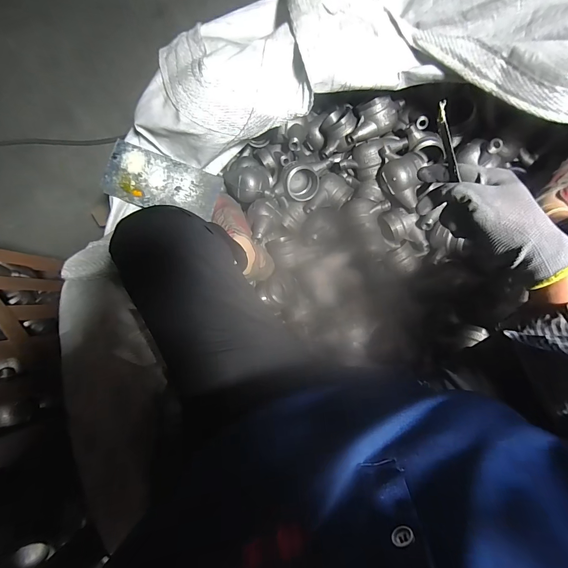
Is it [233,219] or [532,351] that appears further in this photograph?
[233,219]

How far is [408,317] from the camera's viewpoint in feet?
2.149

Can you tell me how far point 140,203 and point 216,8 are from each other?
33.49 inches

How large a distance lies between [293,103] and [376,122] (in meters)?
0.229

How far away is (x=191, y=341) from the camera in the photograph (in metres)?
0.379

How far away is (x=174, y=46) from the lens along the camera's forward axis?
0.581 metres

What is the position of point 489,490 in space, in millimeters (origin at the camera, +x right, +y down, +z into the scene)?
(113, 114, 173)

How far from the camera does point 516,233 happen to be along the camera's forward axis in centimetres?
28.4

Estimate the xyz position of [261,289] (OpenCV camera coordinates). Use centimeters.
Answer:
(-5.3, 1.3, 74.3)

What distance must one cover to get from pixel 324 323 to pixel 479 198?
1.407 feet

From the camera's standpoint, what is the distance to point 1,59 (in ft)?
3.479

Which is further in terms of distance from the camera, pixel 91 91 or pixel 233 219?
pixel 91 91

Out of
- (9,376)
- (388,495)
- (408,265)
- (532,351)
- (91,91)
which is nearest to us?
(388,495)

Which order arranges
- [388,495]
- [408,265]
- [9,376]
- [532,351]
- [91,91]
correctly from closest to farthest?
[388,495] < [532,351] < [9,376] < [408,265] < [91,91]

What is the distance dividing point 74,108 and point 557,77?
1.342m

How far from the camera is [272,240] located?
2.525 ft

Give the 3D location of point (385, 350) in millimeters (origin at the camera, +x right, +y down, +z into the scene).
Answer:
(199, 132, 621)

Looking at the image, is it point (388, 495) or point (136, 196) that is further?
point (136, 196)

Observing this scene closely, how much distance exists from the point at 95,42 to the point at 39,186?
0.548 meters

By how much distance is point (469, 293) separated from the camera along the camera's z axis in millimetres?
675

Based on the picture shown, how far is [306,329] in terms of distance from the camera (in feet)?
2.216

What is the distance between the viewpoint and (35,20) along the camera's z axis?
41.78 inches

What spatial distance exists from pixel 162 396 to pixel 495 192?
0.458m
